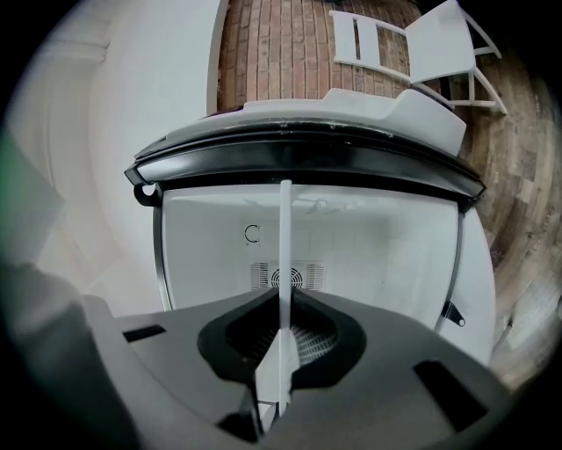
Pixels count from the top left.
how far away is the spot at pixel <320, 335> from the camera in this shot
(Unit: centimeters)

Approximately 6.3 cm

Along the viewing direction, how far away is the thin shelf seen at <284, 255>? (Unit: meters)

Approximately 0.095 m

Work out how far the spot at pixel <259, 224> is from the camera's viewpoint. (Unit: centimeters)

Approximately 33.0 cm

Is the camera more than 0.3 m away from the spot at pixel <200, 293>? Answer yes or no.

No

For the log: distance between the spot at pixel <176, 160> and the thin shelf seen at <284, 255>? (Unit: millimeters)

Approximately 124 mm

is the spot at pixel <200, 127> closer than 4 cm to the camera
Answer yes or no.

No

